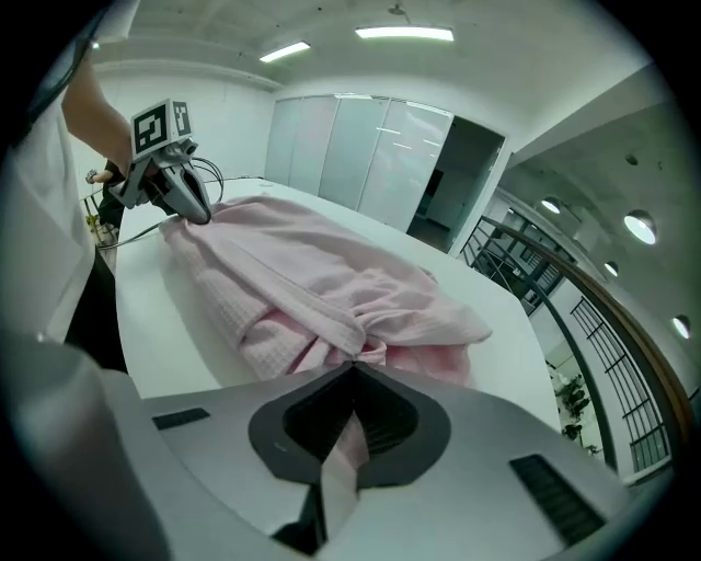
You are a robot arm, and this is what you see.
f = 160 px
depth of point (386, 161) approx. 260.4 cm
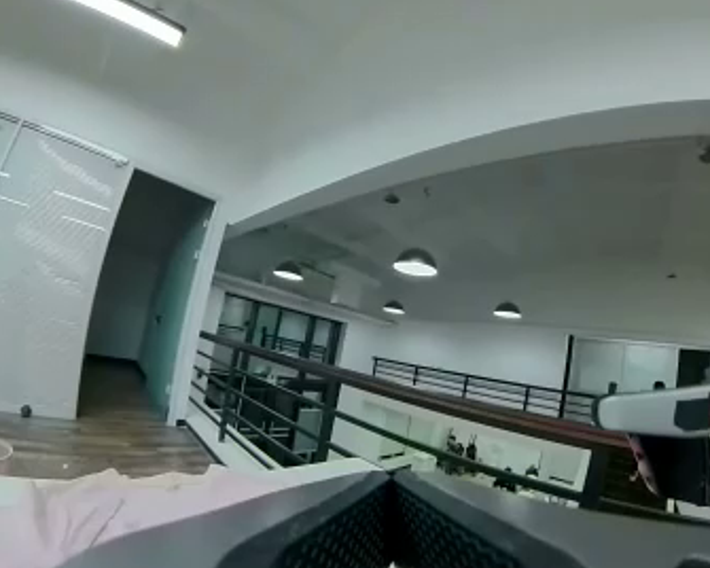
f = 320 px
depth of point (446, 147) approx. 144.3 cm
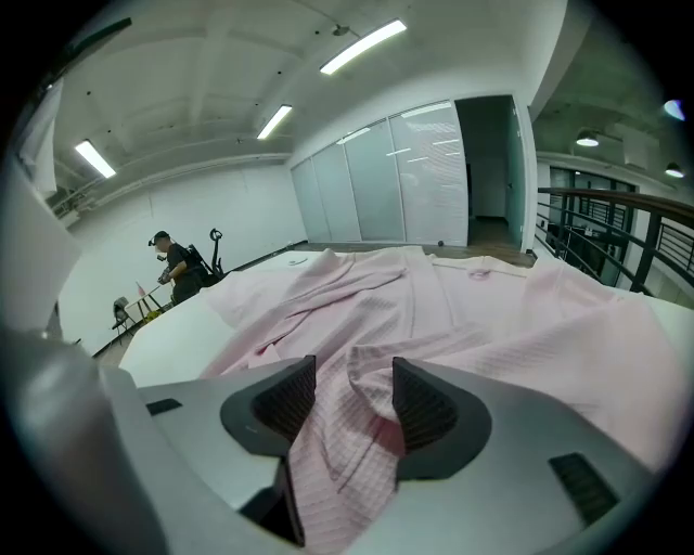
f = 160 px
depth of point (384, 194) approx. 283.2 cm
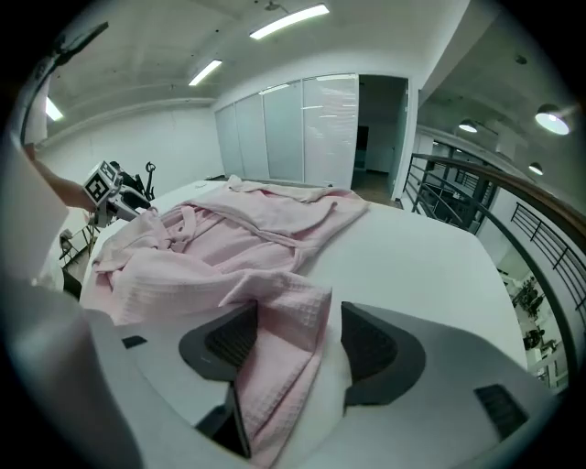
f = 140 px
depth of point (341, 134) approx. 237.6 cm
